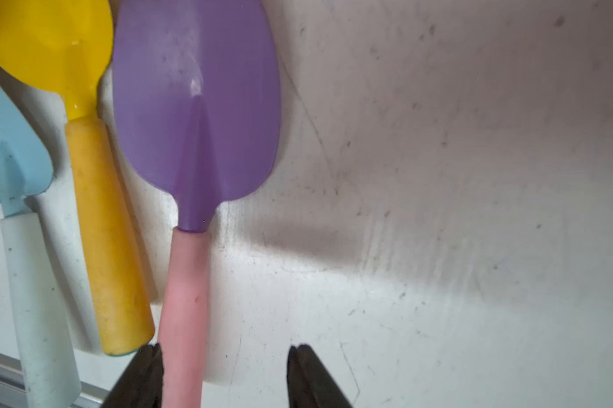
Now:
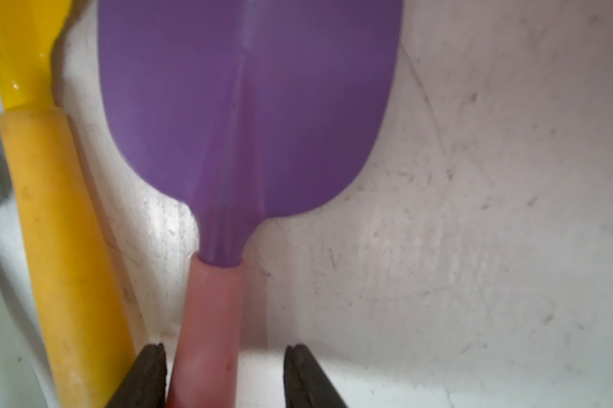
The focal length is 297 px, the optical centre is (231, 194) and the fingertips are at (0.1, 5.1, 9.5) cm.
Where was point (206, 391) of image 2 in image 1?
[183, 314]
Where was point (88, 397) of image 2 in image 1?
[114, 306]
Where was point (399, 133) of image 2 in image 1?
[304, 161]
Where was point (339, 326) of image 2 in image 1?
[269, 287]
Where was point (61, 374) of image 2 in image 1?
[96, 290]
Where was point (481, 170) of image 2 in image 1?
[355, 190]
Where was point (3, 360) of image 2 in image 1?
[43, 287]
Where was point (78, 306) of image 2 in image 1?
[109, 246]
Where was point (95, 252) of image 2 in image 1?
[120, 212]
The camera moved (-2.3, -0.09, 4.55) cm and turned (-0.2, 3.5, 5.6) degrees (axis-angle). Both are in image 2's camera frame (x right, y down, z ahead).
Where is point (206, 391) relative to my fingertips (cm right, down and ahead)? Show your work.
Match in image 1: (183, 314)
Lens distortion: small
Without the rotation = (183, 314) rotated by (0.2, -3.5, -5.6) degrees = (176, 319)
Shift in y = 319 - 391 = -72 px
Pixels from centre = 319 - 194 = 125 px
Depth = (focal length * move down - pixels from centre * move ahead) / shift = (297 * (-0.09) - 125 * 4.55) / (-72) = (-26.73 - 568.75) / (-72) = -595.48 / (-72) = 8.3 cm
Right of the camera ≈ -0.7 cm
Down from the camera ≈ 5.1 cm
From the fingertips = (right, down, depth) - fingertips = (-0.7, 5.1, 8.3) - (0.1, 5.1, 9.5) = (-0.8, 0.0, -1.2) cm
Between the fingers? yes
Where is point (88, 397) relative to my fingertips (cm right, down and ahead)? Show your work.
Match in image 1: (114, 306)
Lens distortion: small
Without the rotation = (114, 306) rotated by (0.2, -3.5, -5.6) degrees = (105, 320)
Shift in y = 320 - 397 = -77 px
Pixels from centre = 320 - 194 = 126 px
Depth = (focal length * move down - pixels from centre * move ahead) / shift = (297 * (-0.09) - 126 * 4.55) / (-77) = (-26.73 - 573.3) / (-77) = -600.03 / (-77) = 7.8 cm
Right of the camera ≈ -3.8 cm
Down from the camera ≈ 5.0 cm
From the fingertips = (right, down, depth) - fingertips = (-3.8, 5.0, 7.8) - (0.1, 5.1, 9.5) = (-3.9, -0.1, -1.7) cm
Between the fingers? maybe
